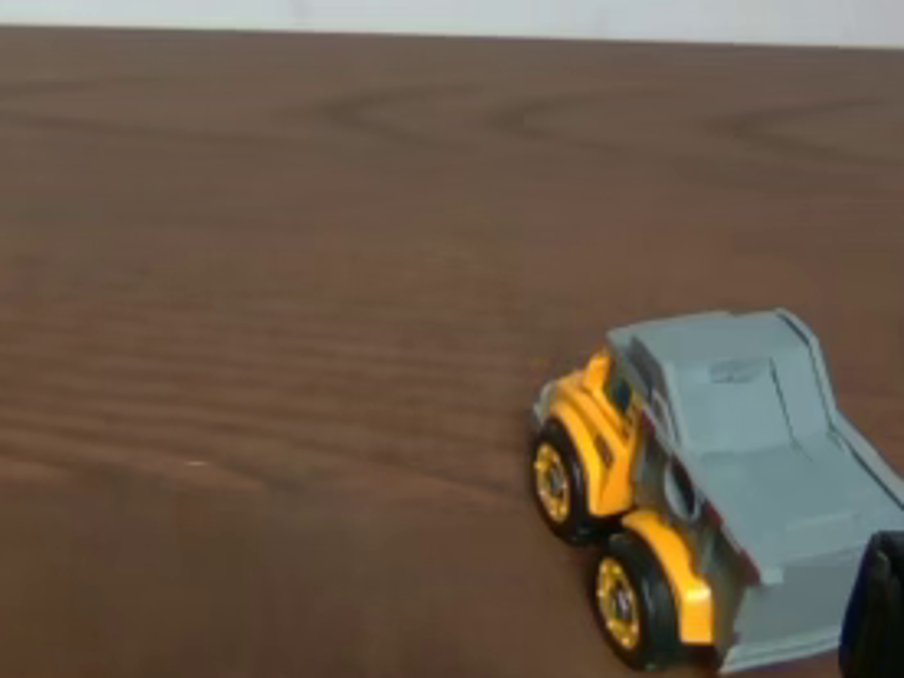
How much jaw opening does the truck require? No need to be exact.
About 8 centimeters across.
